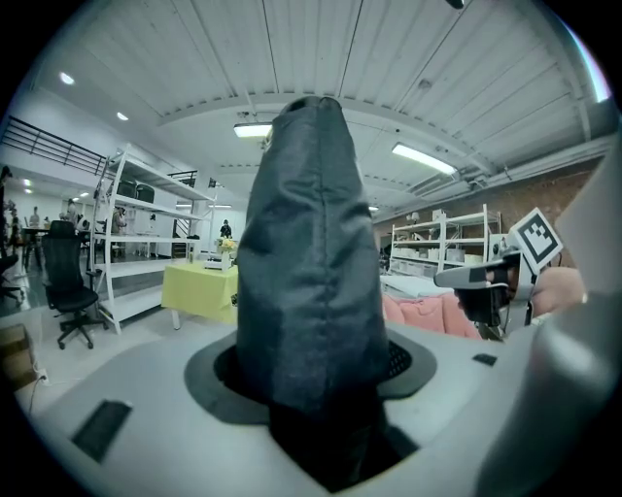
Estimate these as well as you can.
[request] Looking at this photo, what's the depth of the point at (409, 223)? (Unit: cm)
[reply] 375.3 centimetres.
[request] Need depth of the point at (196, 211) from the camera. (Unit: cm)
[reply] 251.5 centimetres.
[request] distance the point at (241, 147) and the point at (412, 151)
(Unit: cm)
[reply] 286.6 centimetres.
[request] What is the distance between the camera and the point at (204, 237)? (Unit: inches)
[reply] 190.1 inches.
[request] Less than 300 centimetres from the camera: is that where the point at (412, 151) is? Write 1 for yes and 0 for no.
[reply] 1
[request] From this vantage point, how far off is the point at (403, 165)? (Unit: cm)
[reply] 243.9 centimetres.
